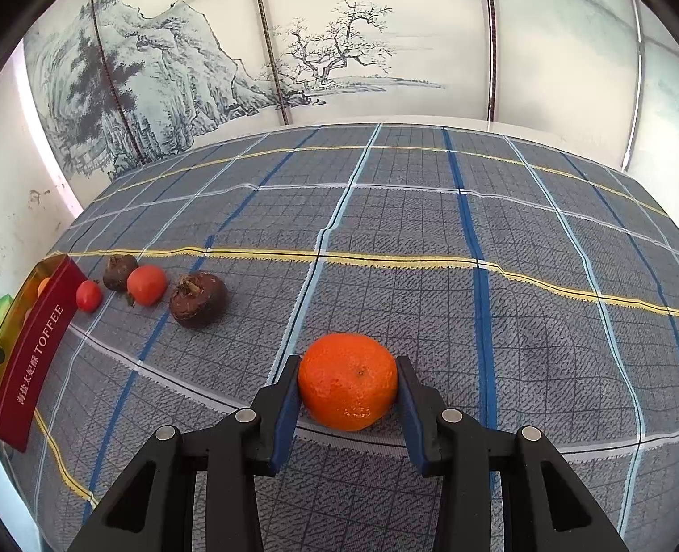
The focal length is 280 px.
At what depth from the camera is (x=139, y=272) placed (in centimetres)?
17.2

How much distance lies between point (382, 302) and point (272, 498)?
0.119m

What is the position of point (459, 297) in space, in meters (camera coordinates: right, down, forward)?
(0.070, 0.012, 0.149)

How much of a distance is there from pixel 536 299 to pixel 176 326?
23.5cm

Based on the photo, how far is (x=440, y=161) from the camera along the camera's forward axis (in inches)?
11.04

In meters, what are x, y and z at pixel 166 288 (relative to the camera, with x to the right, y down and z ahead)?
(-0.142, 0.008, 0.194)

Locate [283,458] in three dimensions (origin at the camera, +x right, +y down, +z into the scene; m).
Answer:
(-0.017, 0.055, 0.069)

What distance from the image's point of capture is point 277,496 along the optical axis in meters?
0.089

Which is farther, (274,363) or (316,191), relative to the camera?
(316,191)

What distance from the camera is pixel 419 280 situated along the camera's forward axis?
16.3 cm

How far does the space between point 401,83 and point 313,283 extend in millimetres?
559

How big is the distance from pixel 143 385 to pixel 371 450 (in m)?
0.144

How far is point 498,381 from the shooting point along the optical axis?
111mm

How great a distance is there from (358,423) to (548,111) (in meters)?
0.741

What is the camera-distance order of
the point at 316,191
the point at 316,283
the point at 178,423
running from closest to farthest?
the point at 178,423
the point at 316,283
the point at 316,191

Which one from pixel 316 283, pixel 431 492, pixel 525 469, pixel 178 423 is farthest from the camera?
pixel 316 283

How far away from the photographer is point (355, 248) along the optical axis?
0.191m

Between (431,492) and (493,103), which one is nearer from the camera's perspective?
(431,492)

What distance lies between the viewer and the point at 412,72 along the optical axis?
0.468m

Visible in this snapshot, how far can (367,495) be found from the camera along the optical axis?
0.086m

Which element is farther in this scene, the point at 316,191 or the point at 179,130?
the point at 179,130

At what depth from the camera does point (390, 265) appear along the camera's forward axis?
0.175 metres

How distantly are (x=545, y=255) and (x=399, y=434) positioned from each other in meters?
0.162
